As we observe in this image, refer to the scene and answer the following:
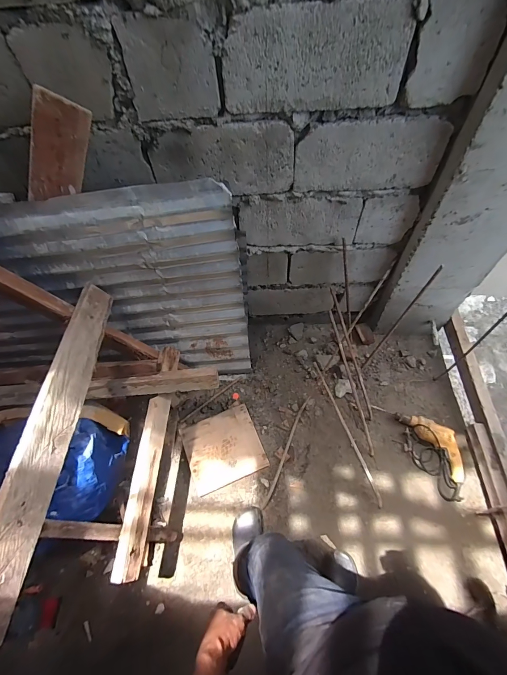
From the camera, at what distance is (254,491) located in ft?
4.05

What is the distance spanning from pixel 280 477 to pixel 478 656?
1.00m

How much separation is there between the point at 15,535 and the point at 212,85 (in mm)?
1148

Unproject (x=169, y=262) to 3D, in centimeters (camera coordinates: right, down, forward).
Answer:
(-27.6, -24.5, 104.1)

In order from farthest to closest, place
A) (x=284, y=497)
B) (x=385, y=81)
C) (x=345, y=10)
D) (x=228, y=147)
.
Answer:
1. (x=284, y=497)
2. (x=228, y=147)
3. (x=385, y=81)
4. (x=345, y=10)

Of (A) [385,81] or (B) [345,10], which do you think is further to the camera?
(A) [385,81]

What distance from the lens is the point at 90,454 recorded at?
3.493ft

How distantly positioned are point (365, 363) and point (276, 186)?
0.89 m

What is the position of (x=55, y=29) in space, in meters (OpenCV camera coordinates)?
(-0.426, -0.662, 0.684)

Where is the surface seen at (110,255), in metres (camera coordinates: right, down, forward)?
(-0.447, -0.256, 0.993)

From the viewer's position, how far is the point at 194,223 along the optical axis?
94.8 centimetres

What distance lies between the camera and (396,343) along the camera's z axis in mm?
1506

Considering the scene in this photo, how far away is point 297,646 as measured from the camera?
1.519 feet

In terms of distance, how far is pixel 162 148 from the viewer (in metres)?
0.87

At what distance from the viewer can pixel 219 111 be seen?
0.80 m

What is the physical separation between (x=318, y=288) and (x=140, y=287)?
28.12 inches

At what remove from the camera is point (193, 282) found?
112.3cm

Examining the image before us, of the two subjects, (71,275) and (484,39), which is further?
(71,275)

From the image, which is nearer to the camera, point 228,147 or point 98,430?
point 228,147

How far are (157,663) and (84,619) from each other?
11.01 inches

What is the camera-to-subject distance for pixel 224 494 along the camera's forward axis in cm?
123.6

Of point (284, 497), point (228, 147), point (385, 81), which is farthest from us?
point (284, 497)

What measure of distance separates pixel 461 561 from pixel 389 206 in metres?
1.24
